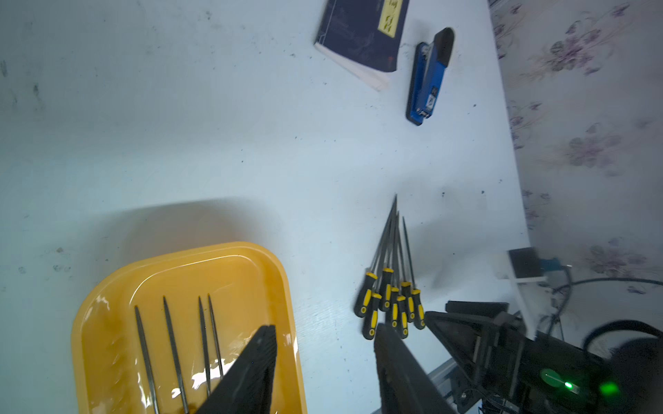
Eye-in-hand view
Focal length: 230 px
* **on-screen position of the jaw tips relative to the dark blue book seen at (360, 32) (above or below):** below
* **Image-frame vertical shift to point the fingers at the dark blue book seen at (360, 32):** up
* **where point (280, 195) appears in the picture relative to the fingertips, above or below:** above
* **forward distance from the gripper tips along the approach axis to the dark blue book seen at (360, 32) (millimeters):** 385
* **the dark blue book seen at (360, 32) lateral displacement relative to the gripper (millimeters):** 53 right
